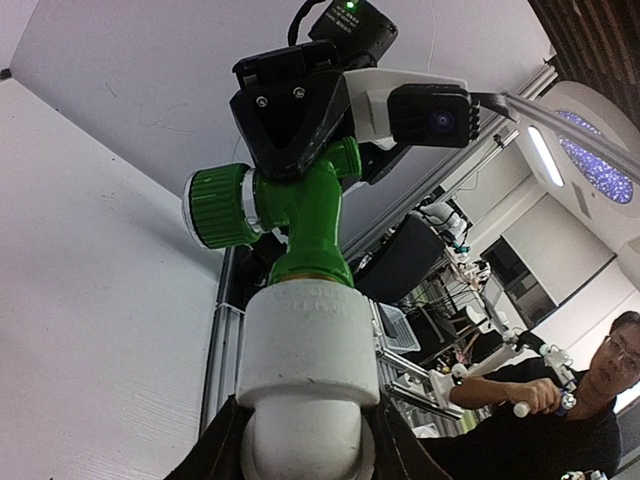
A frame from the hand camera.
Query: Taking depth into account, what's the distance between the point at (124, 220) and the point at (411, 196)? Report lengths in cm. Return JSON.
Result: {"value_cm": 68.5}
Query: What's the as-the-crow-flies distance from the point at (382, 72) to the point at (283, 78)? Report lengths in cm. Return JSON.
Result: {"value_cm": 6.2}
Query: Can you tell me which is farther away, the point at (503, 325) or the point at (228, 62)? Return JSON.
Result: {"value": "point at (503, 325)"}
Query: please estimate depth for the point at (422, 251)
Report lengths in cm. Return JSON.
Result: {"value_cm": 167.1}
